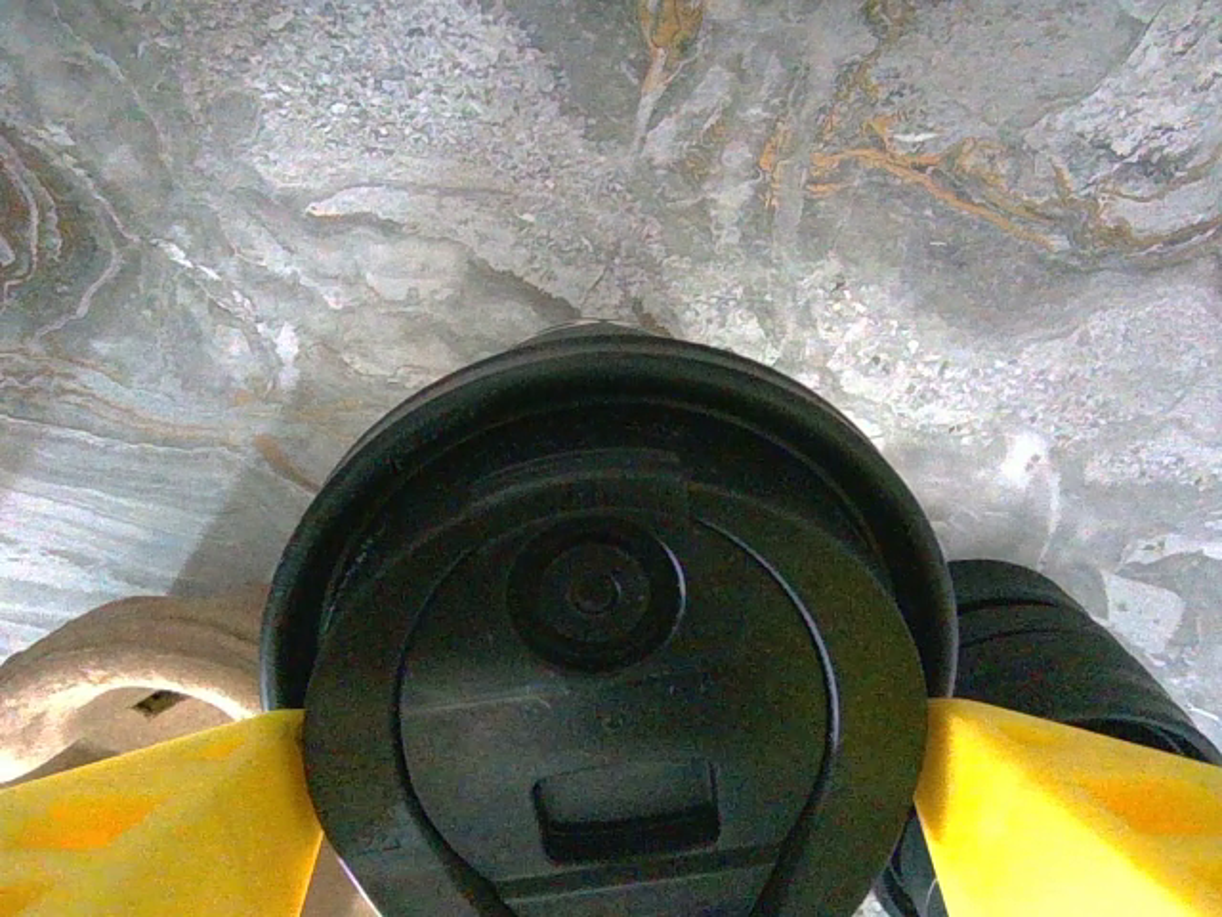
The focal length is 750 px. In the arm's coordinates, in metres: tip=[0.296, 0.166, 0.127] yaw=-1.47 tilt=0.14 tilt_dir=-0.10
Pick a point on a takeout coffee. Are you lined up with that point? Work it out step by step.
Takeout coffee: pixel (602, 650)
Going straight down, the gripper lands at: (622, 741)
Error right in the picture ≈ -0.001 m
Error up in the picture ≈ 0.017 m
Picture right, in the arm's axes = (cos(yaw), sin(yaw)) = (cos(-1.47), sin(-1.47)) = (0.101, -0.995)
Picture up, in the arm's axes = (-sin(yaw), cos(yaw)) = (0.995, 0.101)
Move = error right × picture right + error up × picture up = -0.001 × (0.101, -0.995) + 0.017 × (0.995, 0.101) = (0.017, 0.003) m
Target = tip + move = (0.296, 0.166) + (0.017, 0.003) = (0.313, 0.169) m
Distance to move = √(0.017² + 0.003²) = 0.017 m
Lined up (within 0.02 m)? 0.017 < 0.02, so yes
